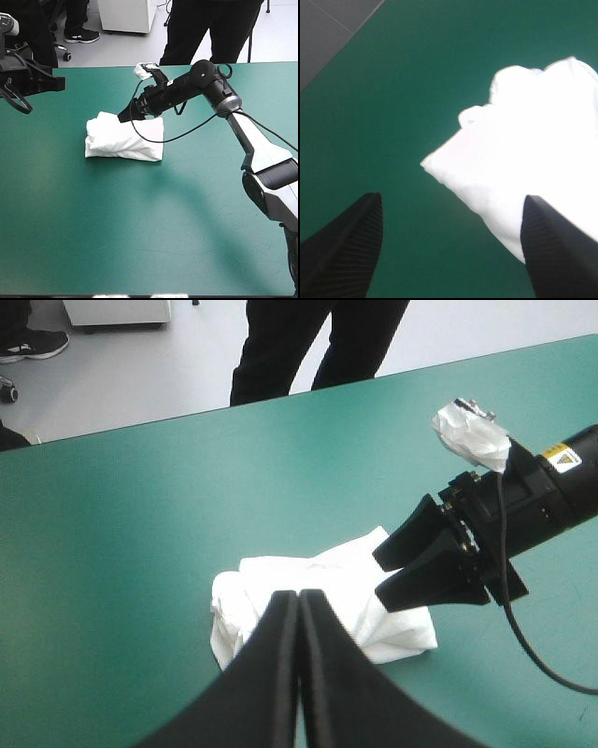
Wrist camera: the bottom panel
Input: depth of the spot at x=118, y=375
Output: about 178.4 centimeters
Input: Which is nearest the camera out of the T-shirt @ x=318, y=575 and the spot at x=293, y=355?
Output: the T-shirt @ x=318, y=575
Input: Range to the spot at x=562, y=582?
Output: about 56.0 centimeters
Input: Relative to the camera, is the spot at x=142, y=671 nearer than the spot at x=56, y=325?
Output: yes
